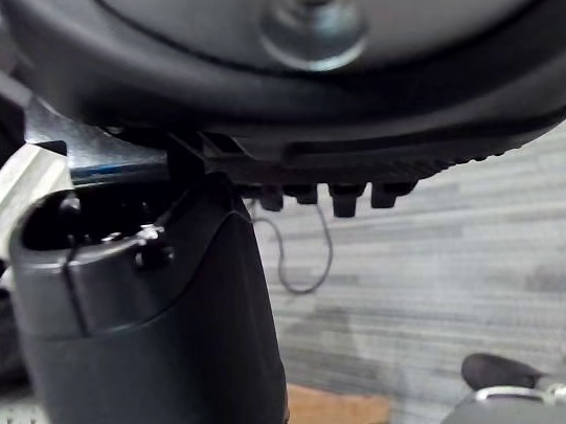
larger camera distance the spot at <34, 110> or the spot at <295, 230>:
The spot at <295, 230>.
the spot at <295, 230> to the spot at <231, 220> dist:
78.7 centimeters.
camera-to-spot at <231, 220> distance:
7.3 centimeters.
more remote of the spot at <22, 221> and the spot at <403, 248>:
The spot at <403, 248>.
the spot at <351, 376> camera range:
63.2 centimeters.
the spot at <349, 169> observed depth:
7.8 centimeters.
